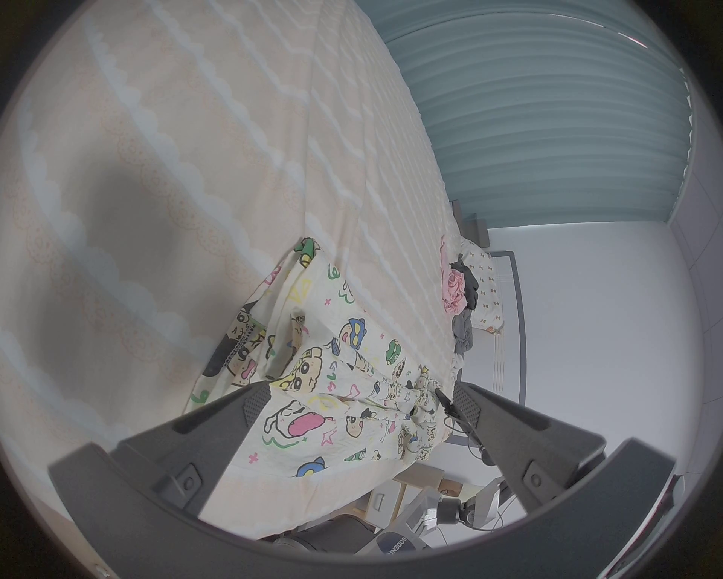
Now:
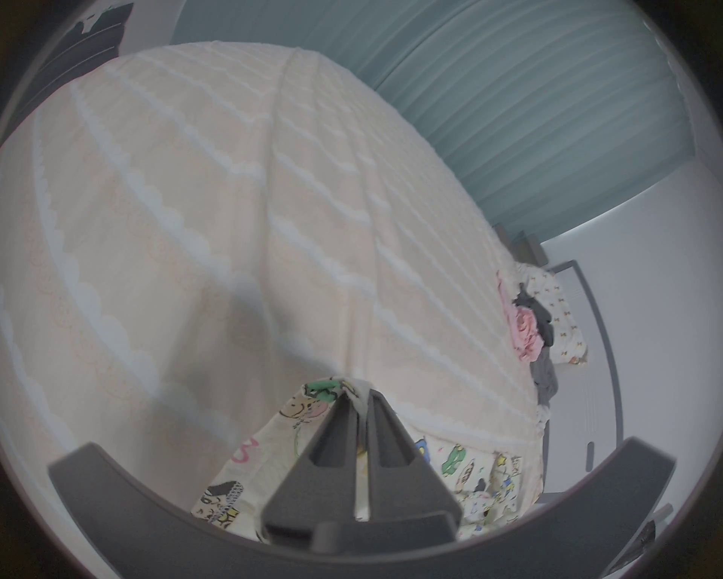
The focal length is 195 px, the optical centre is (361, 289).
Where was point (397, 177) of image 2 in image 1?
[385, 131]
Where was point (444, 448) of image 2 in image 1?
[385, 336]
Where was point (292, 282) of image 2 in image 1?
[314, 182]
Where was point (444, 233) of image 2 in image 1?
[409, 188]
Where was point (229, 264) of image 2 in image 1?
[281, 156]
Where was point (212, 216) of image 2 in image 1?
[269, 119]
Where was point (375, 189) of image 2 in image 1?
[369, 136]
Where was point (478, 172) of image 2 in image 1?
[453, 149]
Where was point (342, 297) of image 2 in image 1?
[341, 203]
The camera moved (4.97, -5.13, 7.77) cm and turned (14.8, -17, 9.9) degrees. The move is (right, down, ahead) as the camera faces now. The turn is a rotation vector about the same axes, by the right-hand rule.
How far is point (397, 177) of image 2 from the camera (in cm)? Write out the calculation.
Match in image 1: (385, 131)
Lens distortion: too large to triangulate
Estimated depth: about 35.7 cm
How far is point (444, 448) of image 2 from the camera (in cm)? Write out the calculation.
Match in image 1: (385, 336)
Lens distortion: too large to triangulate
Estimated depth: about 16.9 cm
